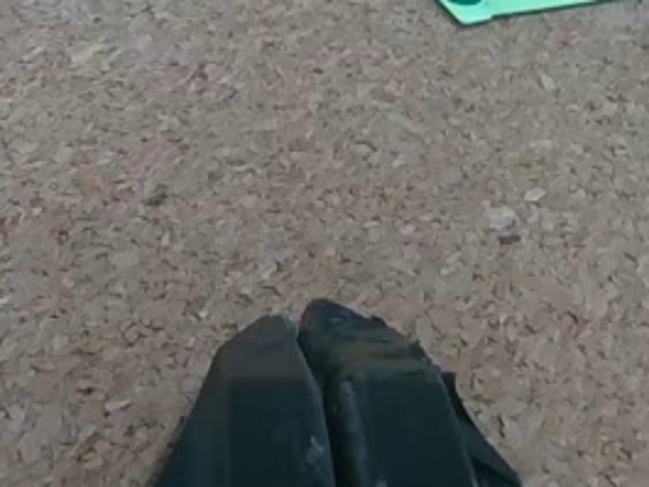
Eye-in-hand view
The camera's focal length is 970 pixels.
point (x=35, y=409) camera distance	0.10 meters
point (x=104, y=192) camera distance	0.12 meters
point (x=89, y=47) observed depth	0.14 meters
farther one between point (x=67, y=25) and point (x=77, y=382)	point (x=67, y=25)
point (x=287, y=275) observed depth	0.11 meters
